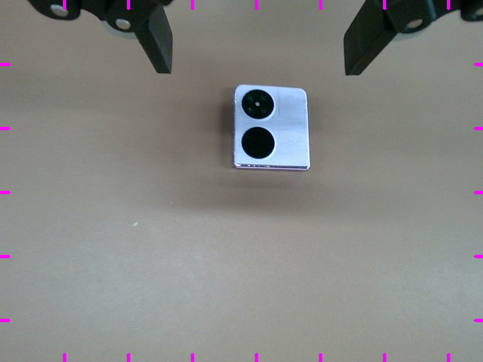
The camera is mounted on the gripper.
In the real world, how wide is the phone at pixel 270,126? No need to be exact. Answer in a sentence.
Width-wise, the phone at pixel 270,126 comes in at 7 centimeters.
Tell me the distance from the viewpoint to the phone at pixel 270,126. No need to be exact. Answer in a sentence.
The camera is separated from the phone at pixel 270,126 by 28 centimeters.
